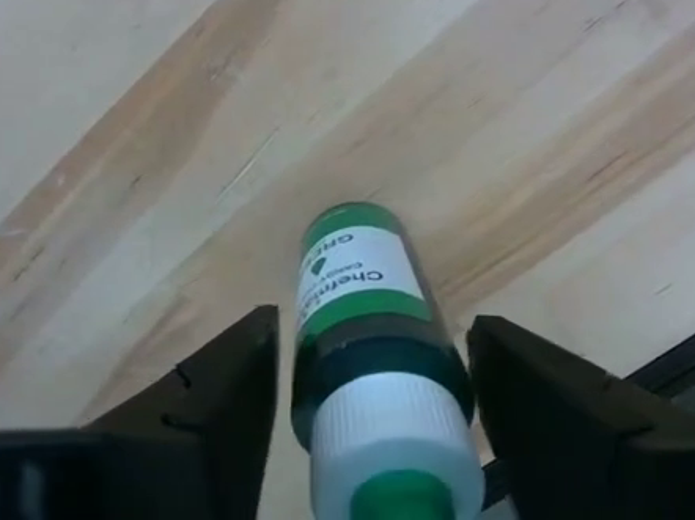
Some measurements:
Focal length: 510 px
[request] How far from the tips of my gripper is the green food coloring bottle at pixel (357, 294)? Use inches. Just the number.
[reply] 0.5
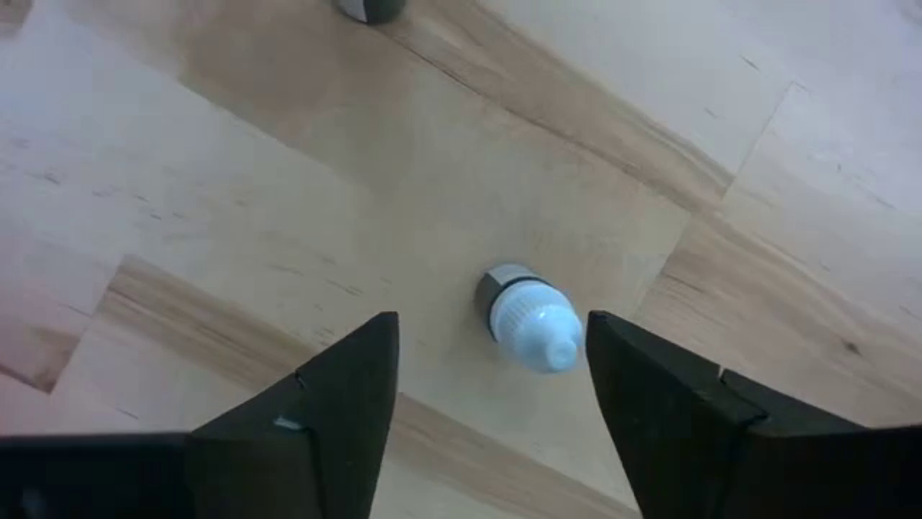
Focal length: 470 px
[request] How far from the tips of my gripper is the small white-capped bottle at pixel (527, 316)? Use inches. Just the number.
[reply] 0.5
